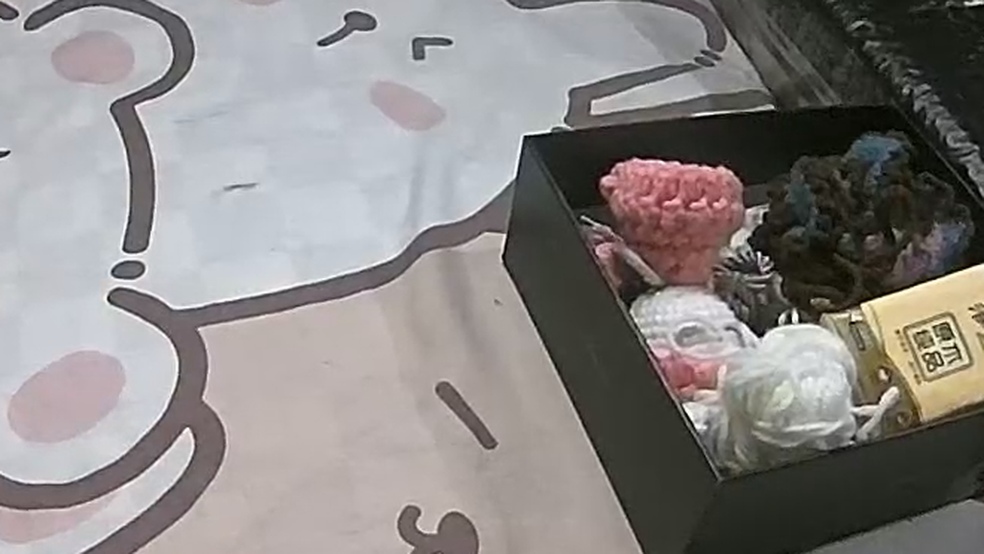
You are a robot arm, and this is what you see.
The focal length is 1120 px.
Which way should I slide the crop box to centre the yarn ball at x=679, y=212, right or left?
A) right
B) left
A
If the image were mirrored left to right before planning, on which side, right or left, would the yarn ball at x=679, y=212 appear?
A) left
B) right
A
